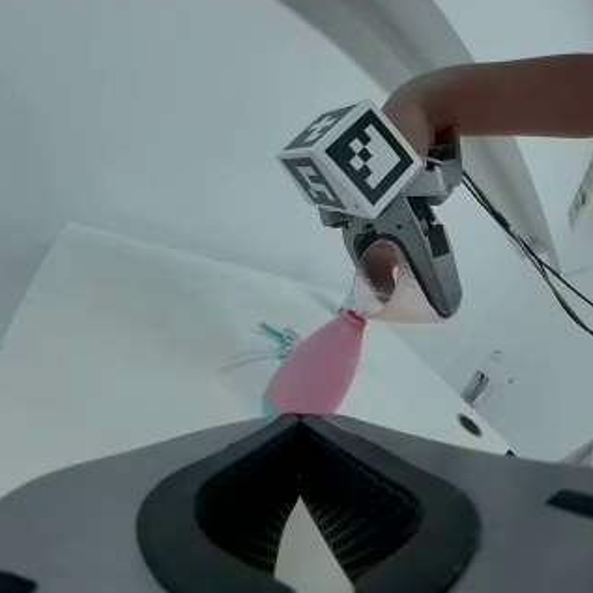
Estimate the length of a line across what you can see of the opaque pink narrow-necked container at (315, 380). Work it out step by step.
True span ≈ 6.9 cm
Opposite edges: (293, 349), (348, 385)
Span in the image = √((348 - 293)² + (385 - 349)²) = 66 px
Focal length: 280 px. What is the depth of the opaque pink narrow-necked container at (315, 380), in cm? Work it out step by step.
Depth = focal length × true span / span in the image = 280 × 6.9 / 66 = 29.3 cm
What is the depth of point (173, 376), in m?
0.285
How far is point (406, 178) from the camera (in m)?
0.198
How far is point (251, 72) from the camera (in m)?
0.500
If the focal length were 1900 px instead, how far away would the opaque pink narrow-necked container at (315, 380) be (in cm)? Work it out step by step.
Depth = focal length × true span / span in the image = 1900 × 6.9 / 66 = 198.6 cm
